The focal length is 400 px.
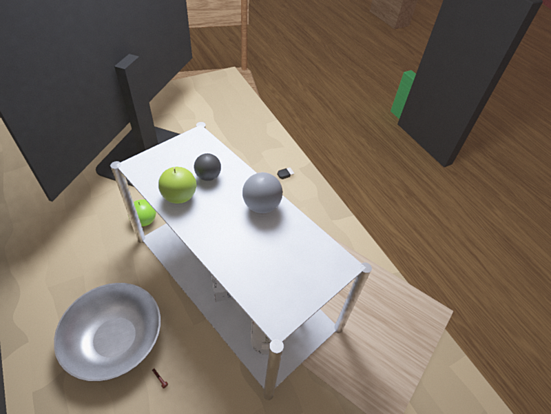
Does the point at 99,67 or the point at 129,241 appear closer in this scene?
the point at 99,67

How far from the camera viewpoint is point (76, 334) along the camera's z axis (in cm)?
73.1

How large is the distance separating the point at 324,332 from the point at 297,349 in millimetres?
63

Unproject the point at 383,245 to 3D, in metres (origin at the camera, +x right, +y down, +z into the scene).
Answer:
(0.518, 0.183, 1.888)

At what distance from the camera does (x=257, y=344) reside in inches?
27.78

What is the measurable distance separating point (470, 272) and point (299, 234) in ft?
4.874

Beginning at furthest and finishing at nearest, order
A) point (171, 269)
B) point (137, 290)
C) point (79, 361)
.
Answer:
point (171, 269) → point (137, 290) → point (79, 361)

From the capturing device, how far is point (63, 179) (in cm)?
78.9

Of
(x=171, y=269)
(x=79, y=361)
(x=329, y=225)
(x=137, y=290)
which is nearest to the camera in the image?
(x=79, y=361)

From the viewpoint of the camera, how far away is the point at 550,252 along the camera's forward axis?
1919 millimetres

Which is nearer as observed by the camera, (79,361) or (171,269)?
(79,361)

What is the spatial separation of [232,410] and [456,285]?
140.4 centimetres

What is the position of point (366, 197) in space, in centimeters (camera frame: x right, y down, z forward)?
(47.6, -4.9, 207.7)

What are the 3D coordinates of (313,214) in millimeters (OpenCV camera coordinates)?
(92, 18, 969)

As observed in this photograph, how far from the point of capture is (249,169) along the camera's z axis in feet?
2.377

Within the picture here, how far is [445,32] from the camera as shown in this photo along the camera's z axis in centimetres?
195.7

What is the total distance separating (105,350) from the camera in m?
0.727

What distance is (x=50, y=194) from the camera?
2.520 ft

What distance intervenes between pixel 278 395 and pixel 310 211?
431mm

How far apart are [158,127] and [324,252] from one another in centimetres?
71.9

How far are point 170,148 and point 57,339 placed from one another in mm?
395

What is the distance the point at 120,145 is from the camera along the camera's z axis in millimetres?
1069

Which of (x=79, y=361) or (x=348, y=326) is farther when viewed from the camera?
(x=348, y=326)
